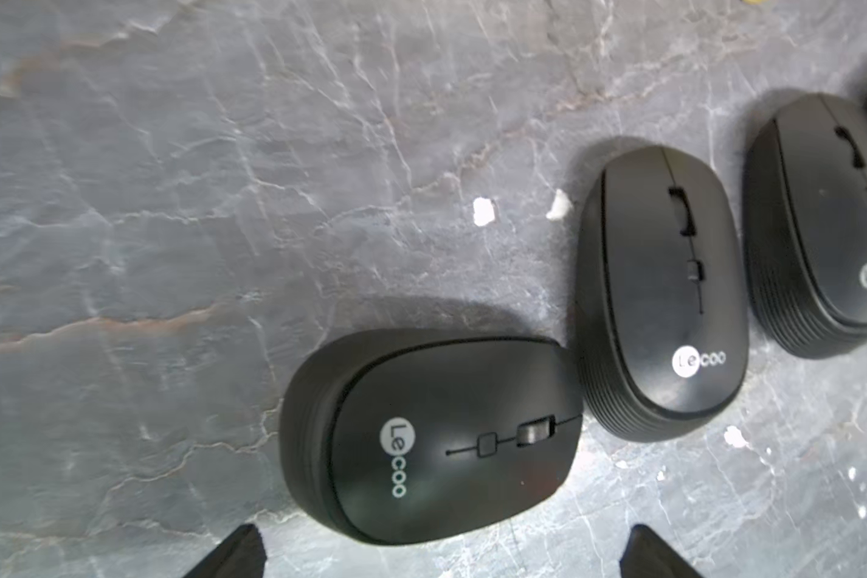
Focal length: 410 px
1. Depth reading at the mice (millimetres)? Return JSON.
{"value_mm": 129}
2. How long is the mice from one end to the other (millimetres)? Return JSON.
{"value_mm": 94}
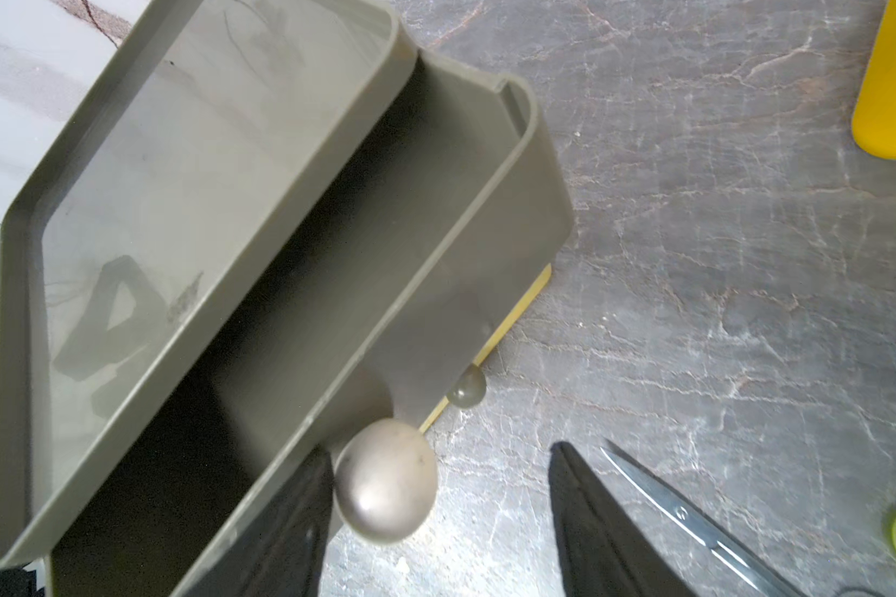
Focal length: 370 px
3. Depth reading at the top drawer (millimetres)? Return JSON.
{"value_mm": 101}
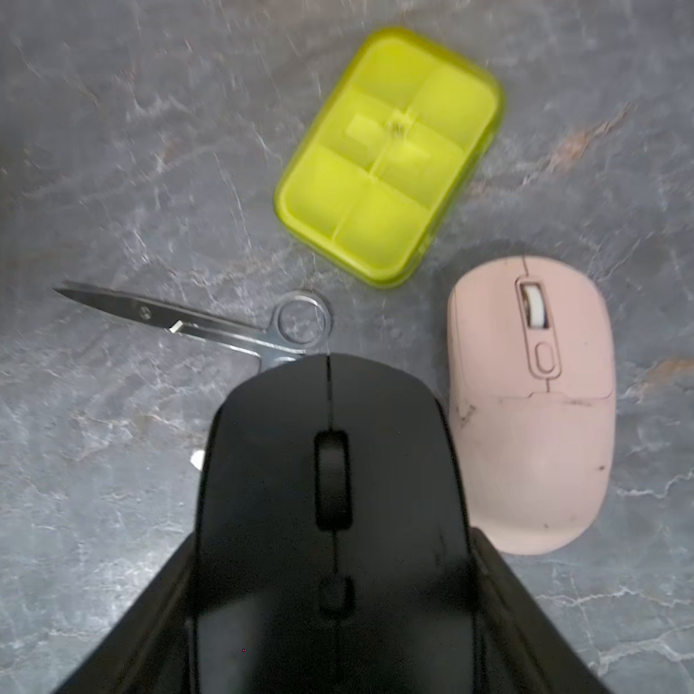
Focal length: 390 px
4. Depth reading at the black mouse at (328, 420) (millimetres)? Return JSON.
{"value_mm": 82}
